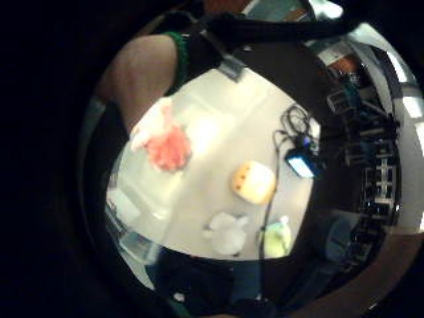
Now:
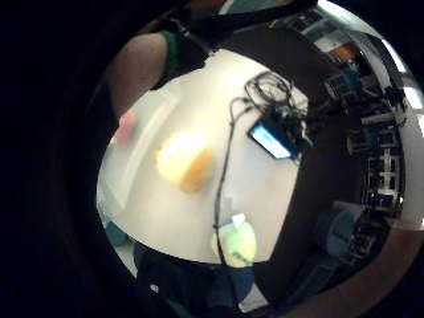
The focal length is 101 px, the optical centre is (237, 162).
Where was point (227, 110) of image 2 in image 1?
[271, 141]
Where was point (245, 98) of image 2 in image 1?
[282, 131]
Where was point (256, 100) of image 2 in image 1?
[290, 132]
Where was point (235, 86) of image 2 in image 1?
[274, 120]
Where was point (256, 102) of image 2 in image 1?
[290, 134]
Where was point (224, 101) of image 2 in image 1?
[266, 133]
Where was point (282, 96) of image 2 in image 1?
[306, 129]
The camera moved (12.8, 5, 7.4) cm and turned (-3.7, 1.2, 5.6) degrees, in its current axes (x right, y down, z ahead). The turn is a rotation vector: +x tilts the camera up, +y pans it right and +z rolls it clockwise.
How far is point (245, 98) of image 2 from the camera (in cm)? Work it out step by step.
In image 1: (282, 131)
Lens distortion: too large to triangulate
Depth by eye ≈ 29.4 cm
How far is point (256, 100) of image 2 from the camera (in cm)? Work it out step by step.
In image 1: (290, 132)
Lens distortion: too large to triangulate
Depth by eye ≈ 30.3 cm
